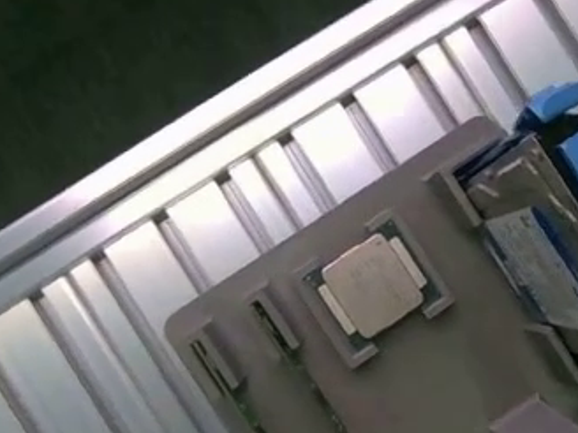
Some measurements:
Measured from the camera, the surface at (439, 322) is 0.36 metres away.
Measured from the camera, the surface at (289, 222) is 0.38 metres away.
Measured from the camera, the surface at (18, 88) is 1.27 metres away.
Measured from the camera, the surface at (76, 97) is 1.26 metres away.
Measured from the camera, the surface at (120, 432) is 0.38 metres away.
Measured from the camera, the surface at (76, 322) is 0.38 metres away.
